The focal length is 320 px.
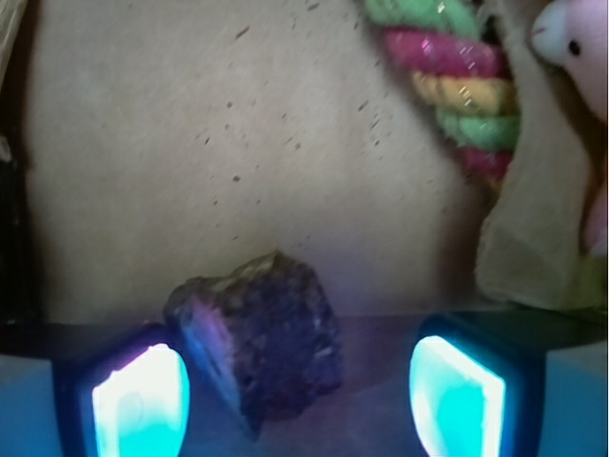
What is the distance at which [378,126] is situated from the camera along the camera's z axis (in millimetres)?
84

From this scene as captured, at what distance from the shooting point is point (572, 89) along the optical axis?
75mm

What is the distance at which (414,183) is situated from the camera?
87 mm

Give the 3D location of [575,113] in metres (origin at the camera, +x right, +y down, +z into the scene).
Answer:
(0.076, -0.032, 0.075)

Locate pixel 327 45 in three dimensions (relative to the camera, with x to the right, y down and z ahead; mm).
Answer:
(10, -49, 80)

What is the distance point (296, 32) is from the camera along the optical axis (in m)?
0.079

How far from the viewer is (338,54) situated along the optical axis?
8.1cm

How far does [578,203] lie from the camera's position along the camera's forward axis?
7.3 cm

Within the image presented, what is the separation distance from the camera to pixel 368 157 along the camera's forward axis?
0.084 m

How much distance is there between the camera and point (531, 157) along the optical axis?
0.070 m

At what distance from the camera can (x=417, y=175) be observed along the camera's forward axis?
0.086 metres

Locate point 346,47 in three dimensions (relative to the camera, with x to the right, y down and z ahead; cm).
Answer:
(1.5, -4.9, 8.1)
